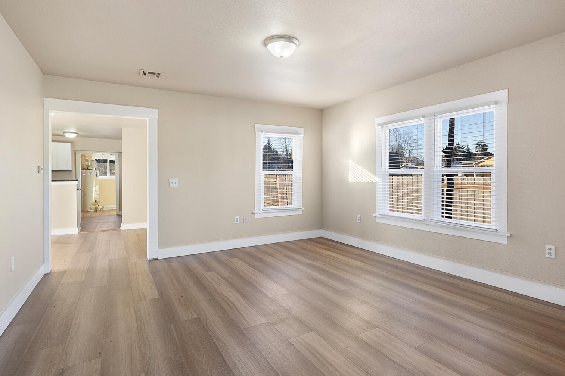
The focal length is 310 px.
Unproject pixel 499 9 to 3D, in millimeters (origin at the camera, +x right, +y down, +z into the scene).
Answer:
(1737, -1429, 2410)

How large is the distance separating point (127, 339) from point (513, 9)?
13.0ft

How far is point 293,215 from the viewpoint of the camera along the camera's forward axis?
594 cm

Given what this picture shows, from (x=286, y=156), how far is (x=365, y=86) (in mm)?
1999

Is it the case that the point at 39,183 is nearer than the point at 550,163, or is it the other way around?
the point at 550,163

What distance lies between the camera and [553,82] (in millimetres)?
2857

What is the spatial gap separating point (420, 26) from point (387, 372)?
2768 millimetres

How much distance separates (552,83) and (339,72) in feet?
7.14

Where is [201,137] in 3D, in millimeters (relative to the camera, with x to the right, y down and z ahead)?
(-1307, -816, 5065)

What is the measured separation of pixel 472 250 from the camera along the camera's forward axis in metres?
3.55

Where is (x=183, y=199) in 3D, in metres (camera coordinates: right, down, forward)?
(-1.56, 0.18, 4.93)

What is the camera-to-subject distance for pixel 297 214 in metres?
5.98

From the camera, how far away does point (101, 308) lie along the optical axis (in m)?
2.95

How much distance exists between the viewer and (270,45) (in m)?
2.99

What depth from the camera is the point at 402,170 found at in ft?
14.7

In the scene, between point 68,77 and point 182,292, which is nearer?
point 182,292

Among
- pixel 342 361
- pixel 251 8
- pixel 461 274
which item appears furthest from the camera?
pixel 461 274

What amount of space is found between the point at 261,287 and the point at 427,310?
168cm

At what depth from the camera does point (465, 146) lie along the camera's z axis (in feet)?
11.9

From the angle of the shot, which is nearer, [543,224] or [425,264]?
[543,224]

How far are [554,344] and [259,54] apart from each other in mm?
3606

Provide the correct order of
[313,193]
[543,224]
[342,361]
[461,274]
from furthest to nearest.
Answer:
[313,193] → [461,274] → [543,224] → [342,361]

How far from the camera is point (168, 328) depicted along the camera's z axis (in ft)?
8.34
